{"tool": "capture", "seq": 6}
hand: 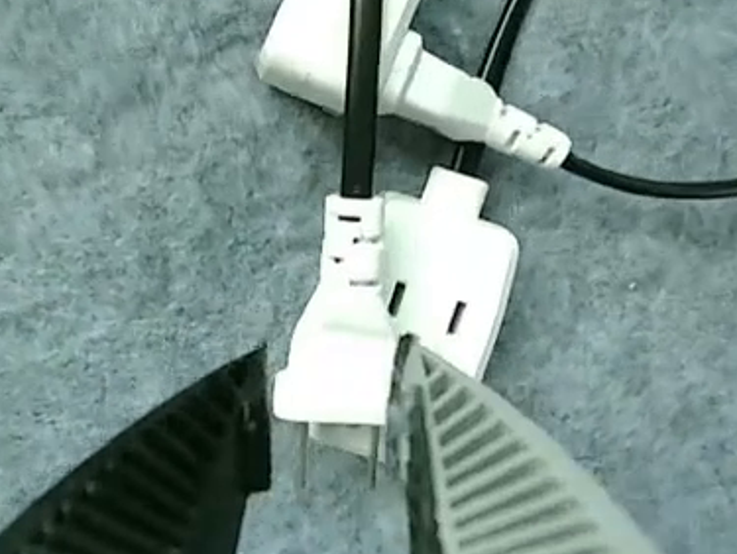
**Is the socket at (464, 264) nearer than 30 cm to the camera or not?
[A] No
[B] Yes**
B

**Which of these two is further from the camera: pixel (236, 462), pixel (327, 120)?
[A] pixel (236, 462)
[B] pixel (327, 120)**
B

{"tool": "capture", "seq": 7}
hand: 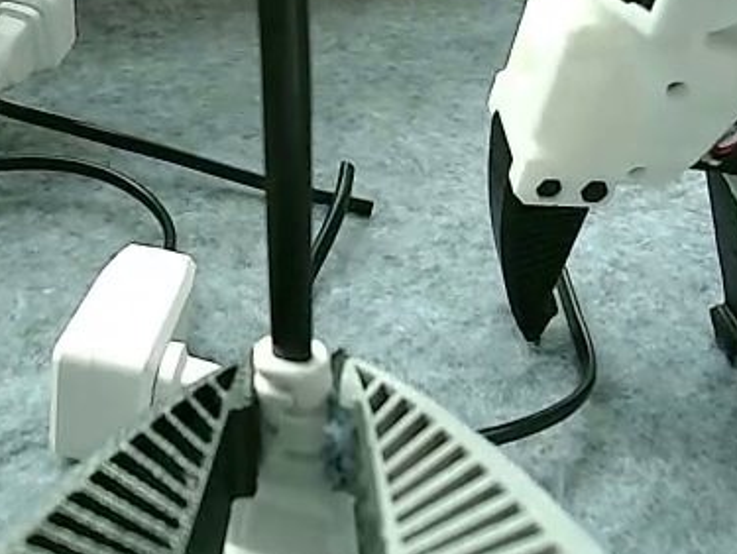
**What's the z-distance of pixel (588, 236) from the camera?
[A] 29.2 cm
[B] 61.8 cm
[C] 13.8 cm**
A

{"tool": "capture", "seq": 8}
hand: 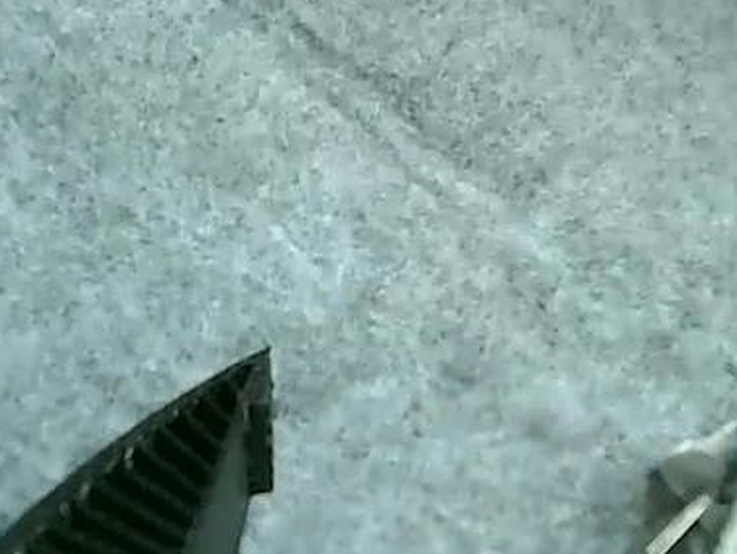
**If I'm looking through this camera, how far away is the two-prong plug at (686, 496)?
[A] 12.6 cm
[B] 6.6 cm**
A

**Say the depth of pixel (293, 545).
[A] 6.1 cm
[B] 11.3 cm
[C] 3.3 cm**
B

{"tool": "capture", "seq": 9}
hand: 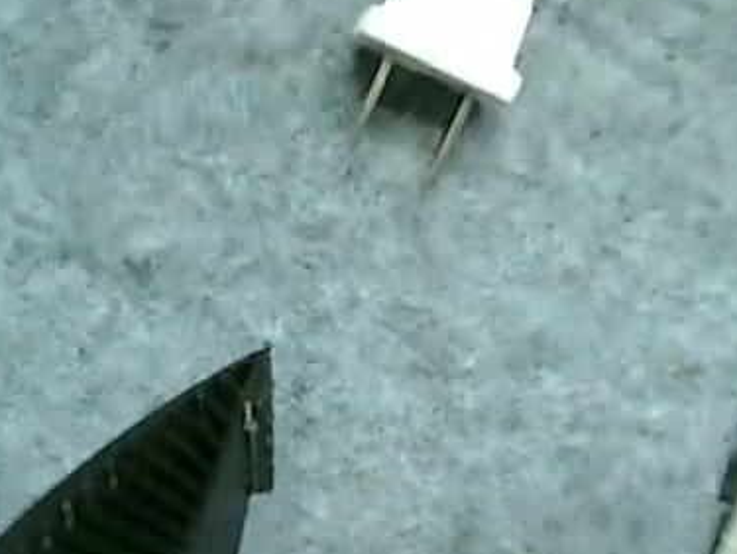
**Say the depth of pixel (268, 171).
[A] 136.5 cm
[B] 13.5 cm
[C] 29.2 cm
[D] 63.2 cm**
B

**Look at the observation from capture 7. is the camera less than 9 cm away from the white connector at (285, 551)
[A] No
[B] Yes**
A

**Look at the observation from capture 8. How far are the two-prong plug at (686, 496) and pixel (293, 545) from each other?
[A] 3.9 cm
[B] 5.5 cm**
B

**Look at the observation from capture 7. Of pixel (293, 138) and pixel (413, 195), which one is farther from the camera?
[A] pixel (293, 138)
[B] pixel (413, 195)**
B

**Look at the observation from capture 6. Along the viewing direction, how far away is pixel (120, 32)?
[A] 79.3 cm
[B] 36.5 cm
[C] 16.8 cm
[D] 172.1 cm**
C

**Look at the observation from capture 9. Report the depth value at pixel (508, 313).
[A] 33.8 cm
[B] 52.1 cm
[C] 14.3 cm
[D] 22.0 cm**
C

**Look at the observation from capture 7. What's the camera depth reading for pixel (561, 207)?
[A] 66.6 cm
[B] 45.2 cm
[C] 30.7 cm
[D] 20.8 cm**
D

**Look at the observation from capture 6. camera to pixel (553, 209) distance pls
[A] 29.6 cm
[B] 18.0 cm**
B

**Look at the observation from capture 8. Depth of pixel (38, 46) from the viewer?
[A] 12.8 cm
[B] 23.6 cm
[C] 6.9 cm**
A

